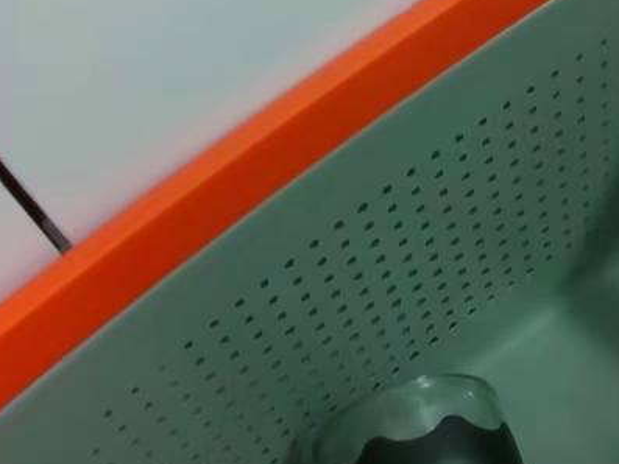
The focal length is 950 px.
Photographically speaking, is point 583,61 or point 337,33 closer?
point 337,33

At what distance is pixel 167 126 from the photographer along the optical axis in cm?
25.4

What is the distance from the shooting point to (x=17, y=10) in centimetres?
21.5

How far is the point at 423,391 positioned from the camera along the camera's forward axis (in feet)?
1.114

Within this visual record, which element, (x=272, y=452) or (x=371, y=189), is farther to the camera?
(x=272, y=452)

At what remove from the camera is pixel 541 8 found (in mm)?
292

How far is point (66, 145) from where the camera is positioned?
241 mm

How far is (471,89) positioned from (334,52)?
52 millimetres

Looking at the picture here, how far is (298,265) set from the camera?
301 millimetres

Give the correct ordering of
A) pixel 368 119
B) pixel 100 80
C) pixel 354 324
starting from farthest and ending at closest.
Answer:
pixel 354 324, pixel 368 119, pixel 100 80

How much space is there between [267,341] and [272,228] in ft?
0.165

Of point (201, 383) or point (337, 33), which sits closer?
point (337, 33)

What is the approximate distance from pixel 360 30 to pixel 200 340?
10.5 cm

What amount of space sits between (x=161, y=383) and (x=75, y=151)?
0.279 feet

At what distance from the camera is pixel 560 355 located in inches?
15.90

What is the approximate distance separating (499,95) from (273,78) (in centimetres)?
8.4

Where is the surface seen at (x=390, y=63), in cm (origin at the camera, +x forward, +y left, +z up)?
(27.1, -2.3, 4.8)

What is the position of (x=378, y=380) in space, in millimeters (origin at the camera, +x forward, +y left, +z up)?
(376, -27, -59)

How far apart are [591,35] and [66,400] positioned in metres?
0.202

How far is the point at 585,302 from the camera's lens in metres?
0.414

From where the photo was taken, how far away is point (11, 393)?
258 mm

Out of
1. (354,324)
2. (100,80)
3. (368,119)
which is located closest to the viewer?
(100,80)

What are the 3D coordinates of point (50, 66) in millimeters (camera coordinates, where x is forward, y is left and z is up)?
(226, 60, 39)
